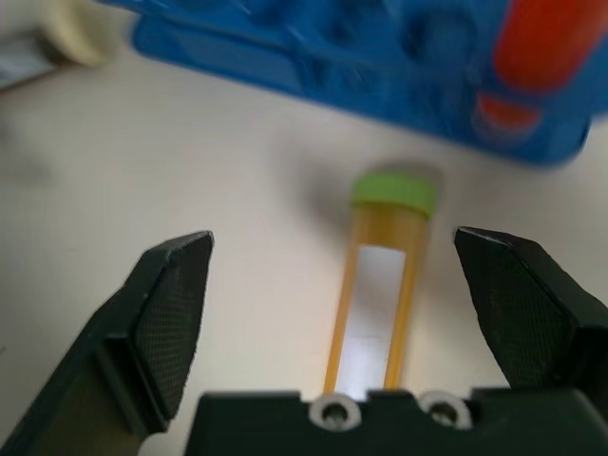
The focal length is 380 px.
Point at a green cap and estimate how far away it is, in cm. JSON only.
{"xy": [410, 192], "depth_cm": 13.5}
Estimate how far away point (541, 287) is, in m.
0.069
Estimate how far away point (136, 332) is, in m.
0.062
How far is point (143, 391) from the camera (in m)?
0.066
